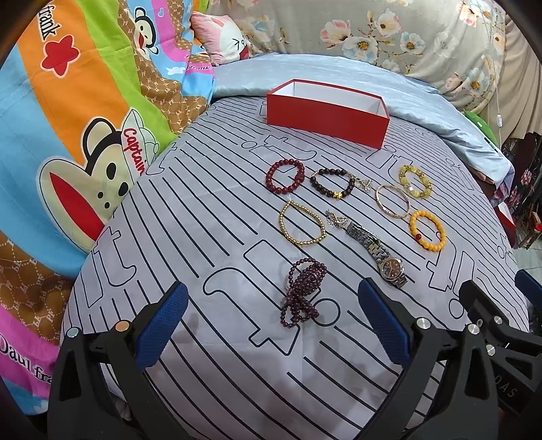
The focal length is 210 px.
Prompt: How far is the surface at [296, 156] from me, looking through this camera (millimeters)? No need to be exact. Answer in JSON.
Response: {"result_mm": 307}

Prompt: I'm trying to tell which is farther from the camera, the surface at [444, 223] or the surface at [243, 293]. Answer in JSON.
Response: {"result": "surface at [444, 223]"}

Prompt: which one closer to camera, the surface at [409, 195] or the surface at [416, 259]? Answer in JSON.
Response: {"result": "surface at [416, 259]"}

